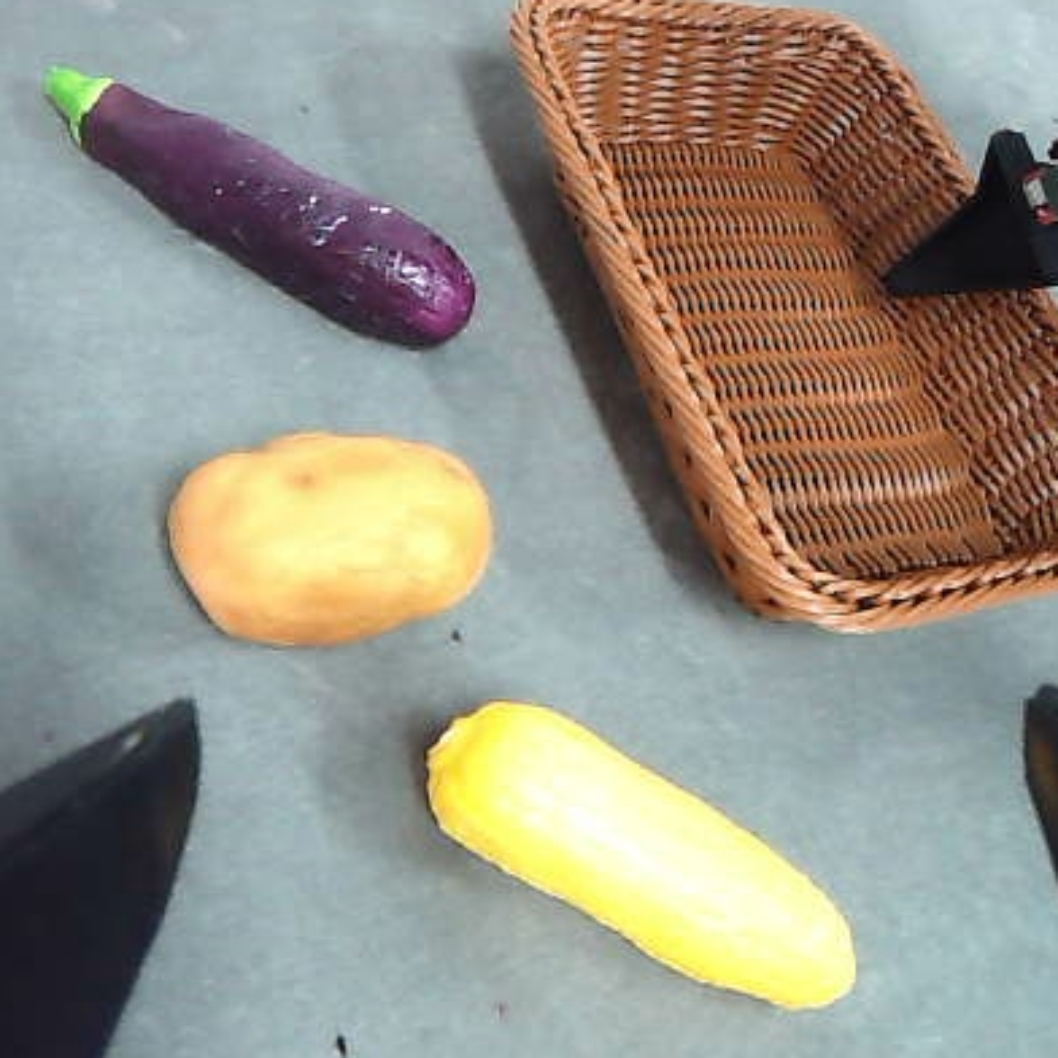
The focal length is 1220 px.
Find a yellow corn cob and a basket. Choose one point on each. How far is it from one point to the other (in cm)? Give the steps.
Yellow corn cob: pixel (546, 800), depth ≈ 32.2 cm
Basket: pixel (894, 462), depth ≈ 50.4 cm
Offset in the image plane ≈ 16.2 cm
Depth offset = 50.4 − 32.2 = 18.2 cm
Straight-line distance = √(offset in the image plane² + depth offset²) = √(16.2² + 18.2²) = 24.4 cm
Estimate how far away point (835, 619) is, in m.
0.372
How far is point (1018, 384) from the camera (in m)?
0.505
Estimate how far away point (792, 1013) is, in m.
0.360
